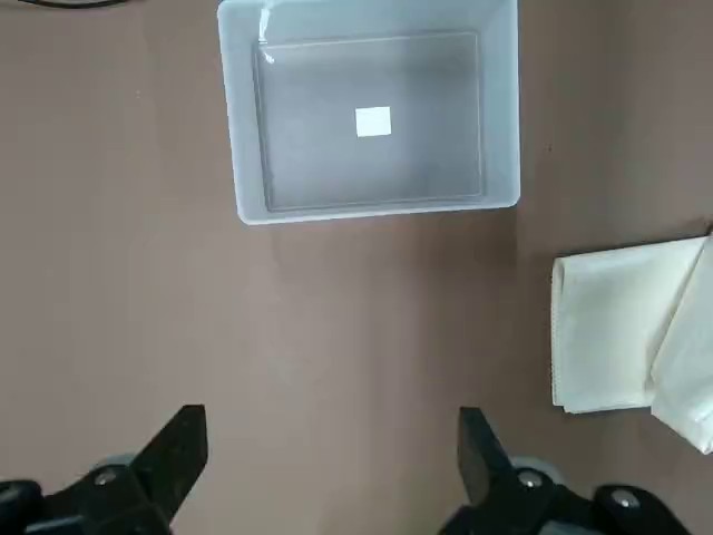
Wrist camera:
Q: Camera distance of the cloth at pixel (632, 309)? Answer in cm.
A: approximately 59.4cm
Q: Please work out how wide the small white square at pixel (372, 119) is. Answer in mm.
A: approximately 46mm
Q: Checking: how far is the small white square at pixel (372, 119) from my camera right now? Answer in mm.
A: approximately 575mm
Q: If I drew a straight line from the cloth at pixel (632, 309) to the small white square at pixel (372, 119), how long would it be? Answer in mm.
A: approximately 442mm
